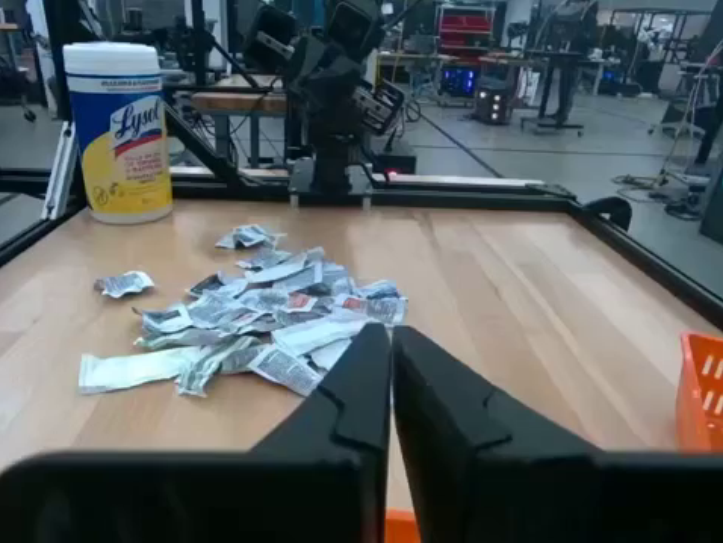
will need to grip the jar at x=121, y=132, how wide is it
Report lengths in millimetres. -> 103 mm.
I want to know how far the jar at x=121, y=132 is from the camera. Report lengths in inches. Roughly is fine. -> 22 in.
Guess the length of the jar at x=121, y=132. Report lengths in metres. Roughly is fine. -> 0.20 m.
